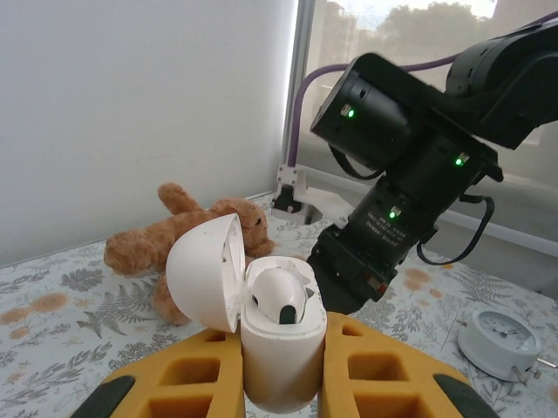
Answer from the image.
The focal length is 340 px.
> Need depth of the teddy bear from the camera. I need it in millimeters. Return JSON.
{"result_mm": 432}
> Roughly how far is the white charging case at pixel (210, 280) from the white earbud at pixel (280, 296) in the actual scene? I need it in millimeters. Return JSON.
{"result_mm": 16}
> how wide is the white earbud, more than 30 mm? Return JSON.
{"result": false}
